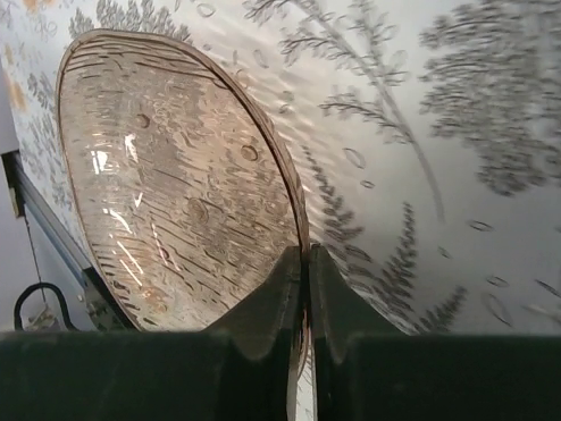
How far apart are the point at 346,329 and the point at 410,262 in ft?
0.203

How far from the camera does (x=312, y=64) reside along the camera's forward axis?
140 mm

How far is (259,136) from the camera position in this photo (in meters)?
0.170

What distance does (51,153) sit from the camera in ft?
1.332

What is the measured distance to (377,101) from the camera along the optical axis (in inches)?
4.94

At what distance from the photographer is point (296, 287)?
0.347 ft

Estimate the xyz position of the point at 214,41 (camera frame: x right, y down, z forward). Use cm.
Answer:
(-2.6, -6.6, 17.5)

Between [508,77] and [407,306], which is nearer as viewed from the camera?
[508,77]

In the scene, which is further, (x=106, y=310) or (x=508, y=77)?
(x=106, y=310)

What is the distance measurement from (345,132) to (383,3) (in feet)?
0.128

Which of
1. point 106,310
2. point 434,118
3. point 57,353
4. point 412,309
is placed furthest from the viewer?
point 106,310

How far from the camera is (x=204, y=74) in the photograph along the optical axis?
0.182 metres

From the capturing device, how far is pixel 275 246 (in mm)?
183

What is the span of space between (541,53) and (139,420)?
0.327ft

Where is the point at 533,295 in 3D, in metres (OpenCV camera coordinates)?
(0.063, 0.021, 0.108)

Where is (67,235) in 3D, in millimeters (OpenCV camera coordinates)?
(-210, 25, 454)

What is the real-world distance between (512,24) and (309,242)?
100 millimetres

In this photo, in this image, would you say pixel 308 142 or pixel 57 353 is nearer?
pixel 57 353

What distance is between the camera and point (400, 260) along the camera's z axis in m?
0.137

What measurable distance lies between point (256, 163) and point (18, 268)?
589 mm

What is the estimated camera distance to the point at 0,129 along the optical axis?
51.8 centimetres

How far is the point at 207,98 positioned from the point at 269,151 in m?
0.038

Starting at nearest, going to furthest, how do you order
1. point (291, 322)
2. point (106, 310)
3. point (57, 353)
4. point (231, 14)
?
point (57, 353) → point (291, 322) → point (231, 14) → point (106, 310)
